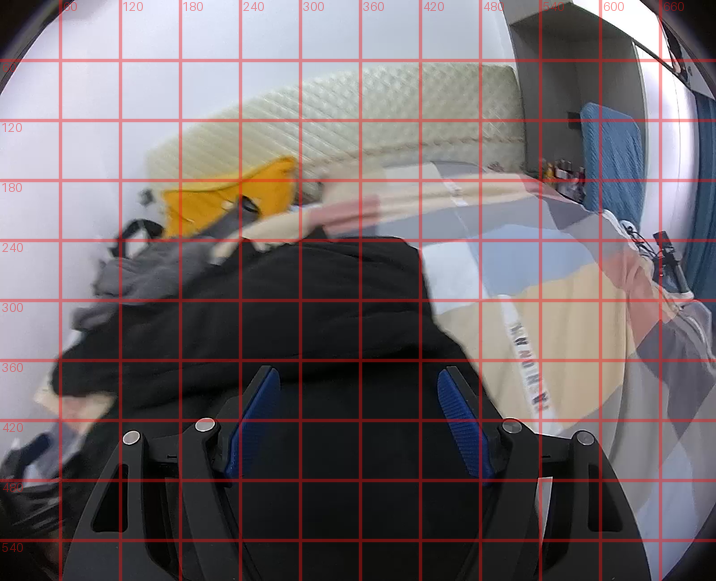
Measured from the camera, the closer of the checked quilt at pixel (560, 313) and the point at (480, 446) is the point at (480, 446).
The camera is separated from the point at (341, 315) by 10.0 in.
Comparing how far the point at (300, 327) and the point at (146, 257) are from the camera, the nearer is the point at (300, 327).
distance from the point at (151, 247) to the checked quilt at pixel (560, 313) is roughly 43.9 in
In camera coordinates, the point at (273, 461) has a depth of 6.8 in.
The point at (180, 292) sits 18.3 in from the camera.
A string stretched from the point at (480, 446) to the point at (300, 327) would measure 8.1 in.
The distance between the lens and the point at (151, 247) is 29.7 in.
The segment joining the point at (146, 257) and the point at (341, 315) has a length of 32.3 in.
